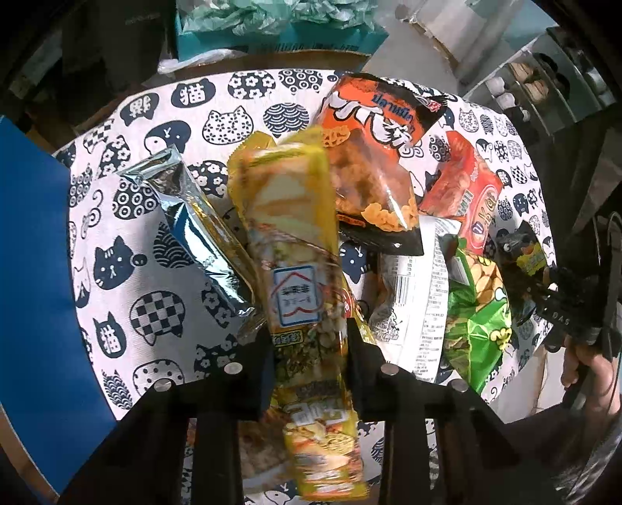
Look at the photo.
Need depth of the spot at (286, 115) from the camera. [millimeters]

I'd estimate 176 millimeters.

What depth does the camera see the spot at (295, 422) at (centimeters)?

That's 8.9 centimeters.

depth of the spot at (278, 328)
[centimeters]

Close to 9.1 centimeters.

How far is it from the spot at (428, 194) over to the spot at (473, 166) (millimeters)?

The distance is about 60 millimeters.

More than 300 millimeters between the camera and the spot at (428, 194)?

No

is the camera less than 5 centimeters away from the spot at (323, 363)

No

